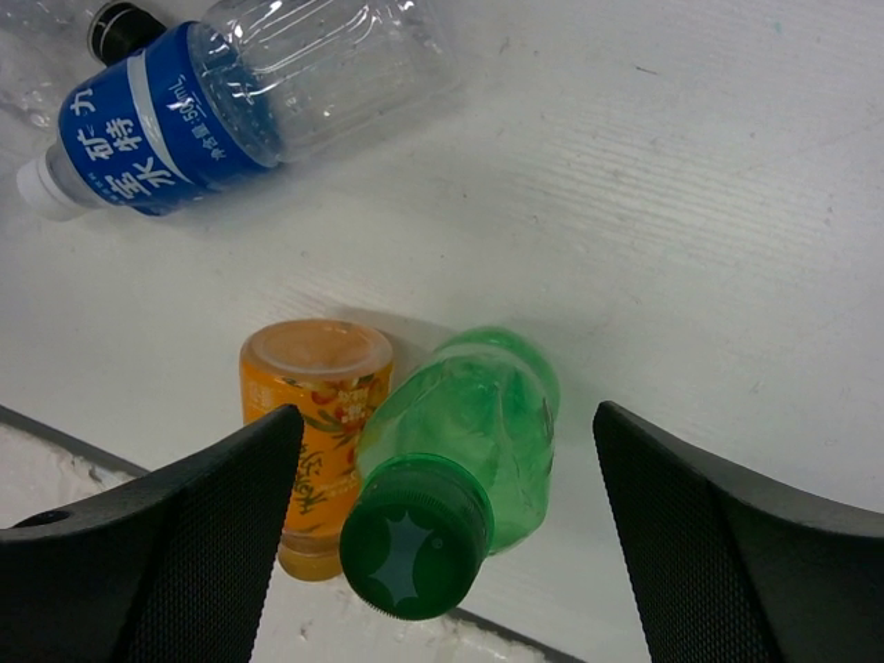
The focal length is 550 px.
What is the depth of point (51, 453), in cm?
31.4
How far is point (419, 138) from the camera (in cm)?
25.3
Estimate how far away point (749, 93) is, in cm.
22.4
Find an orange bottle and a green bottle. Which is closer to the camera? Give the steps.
Orange bottle: at (315, 413), depth: about 20.5 cm
Green bottle: at (478, 428), depth: about 14.0 cm
Comparison: 14.0 < 20.5
Answer: green bottle
